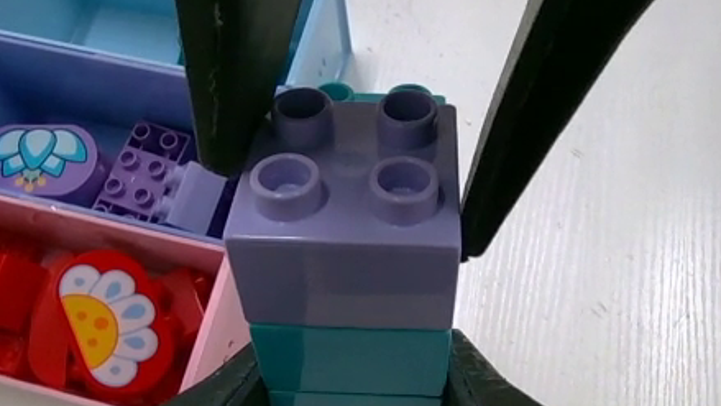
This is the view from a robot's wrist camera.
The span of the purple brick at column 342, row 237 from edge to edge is 1.2 inches.
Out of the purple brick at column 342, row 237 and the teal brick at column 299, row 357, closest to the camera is the purple brick.
